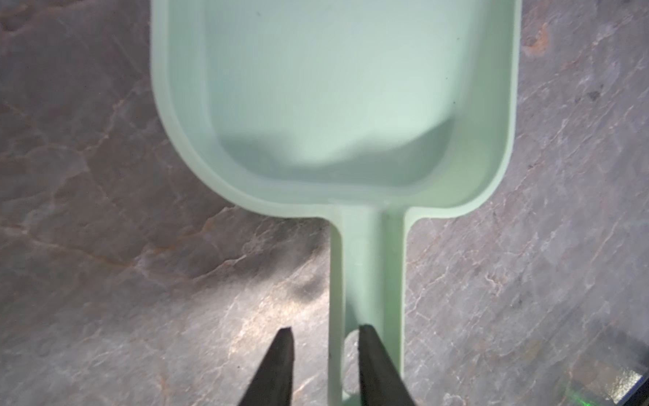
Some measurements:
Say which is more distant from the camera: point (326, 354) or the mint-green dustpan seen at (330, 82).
point (326, 354)
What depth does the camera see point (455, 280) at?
about 15.9 centimeters
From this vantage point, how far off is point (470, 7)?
about 11.3 centimeters
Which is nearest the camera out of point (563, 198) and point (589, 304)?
point (563, 198)
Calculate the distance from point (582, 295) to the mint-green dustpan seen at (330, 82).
about 27.3 centimeters
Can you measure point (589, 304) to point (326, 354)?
about 24.7 centimeters
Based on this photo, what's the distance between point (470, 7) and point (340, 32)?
about 6.2 centimeters
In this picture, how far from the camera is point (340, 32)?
about 10.4 centimeters
